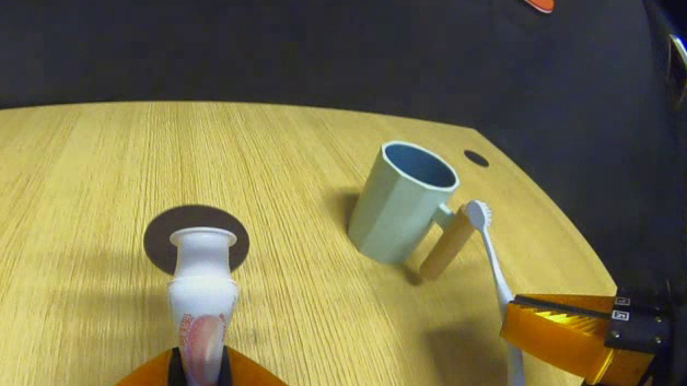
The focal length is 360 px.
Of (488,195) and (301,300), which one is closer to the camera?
(301,300)

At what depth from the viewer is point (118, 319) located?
0.732ft

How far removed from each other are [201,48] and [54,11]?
0.24 m

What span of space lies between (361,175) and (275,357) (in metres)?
0.34

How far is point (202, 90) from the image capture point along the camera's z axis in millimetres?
524

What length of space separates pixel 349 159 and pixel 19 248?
18.76 inches

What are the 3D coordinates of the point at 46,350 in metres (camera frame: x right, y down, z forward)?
(-0.215, 0.143, 0.170)

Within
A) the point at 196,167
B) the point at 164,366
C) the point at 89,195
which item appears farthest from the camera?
the point at 196,167

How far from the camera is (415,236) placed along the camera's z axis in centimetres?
35.9

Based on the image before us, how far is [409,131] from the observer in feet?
2.31

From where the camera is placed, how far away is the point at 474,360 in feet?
1.05

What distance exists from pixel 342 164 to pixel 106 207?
34.5cm

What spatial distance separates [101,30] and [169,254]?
1.307ft

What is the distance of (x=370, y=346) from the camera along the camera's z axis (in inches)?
11.66

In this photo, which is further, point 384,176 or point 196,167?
point 196,167

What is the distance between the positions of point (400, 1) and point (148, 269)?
0.60 meters

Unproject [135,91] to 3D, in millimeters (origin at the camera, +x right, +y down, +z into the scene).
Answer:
(-319, -198, 470)

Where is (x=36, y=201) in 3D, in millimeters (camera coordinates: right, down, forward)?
(-341, 6, 283)

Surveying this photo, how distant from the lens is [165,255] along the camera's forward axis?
297 mm

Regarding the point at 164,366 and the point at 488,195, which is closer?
the point at 164,366

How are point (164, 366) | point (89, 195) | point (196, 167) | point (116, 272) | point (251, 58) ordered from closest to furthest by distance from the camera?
point (164, 366) < point (116, 272) < point (89, 195) < point (196, 167) < point (251, 58)

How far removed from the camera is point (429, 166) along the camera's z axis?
377mm

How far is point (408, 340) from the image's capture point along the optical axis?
31.5 cm
